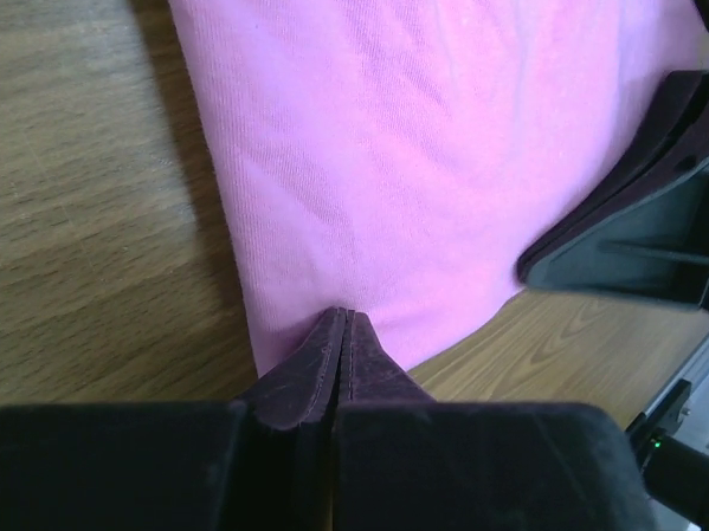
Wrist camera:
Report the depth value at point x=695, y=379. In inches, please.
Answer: I'd estimate 21 inches.
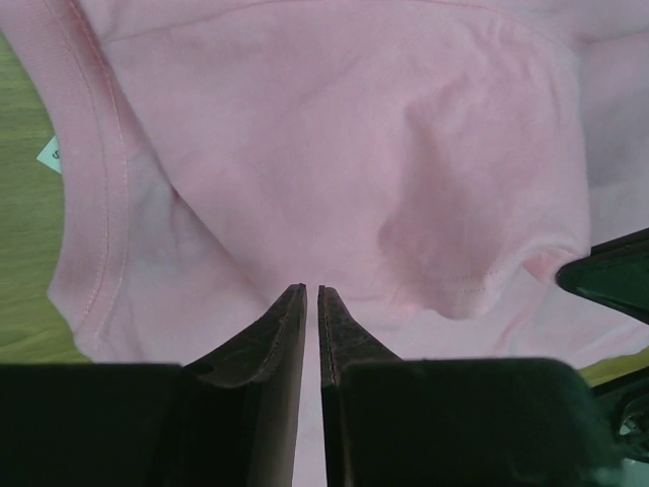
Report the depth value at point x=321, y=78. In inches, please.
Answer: I'd estimate 6 inches.
